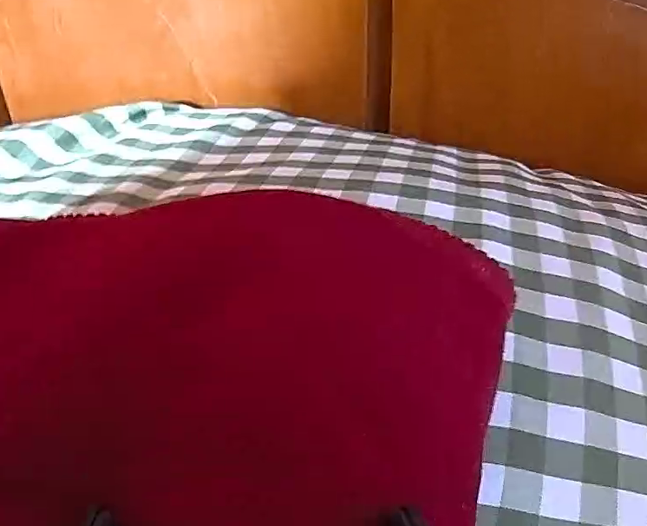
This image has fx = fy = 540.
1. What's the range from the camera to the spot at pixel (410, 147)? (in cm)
35.6
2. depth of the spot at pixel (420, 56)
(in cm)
37.7
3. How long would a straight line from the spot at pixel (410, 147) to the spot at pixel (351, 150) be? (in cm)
4.1
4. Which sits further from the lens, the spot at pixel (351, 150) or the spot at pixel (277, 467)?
spot at pixel (351, 150)
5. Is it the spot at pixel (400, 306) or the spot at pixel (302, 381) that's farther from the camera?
spot at pixel (400, 306)
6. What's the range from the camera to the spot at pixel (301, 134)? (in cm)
37.2
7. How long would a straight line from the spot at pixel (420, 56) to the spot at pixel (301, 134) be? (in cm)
10.8
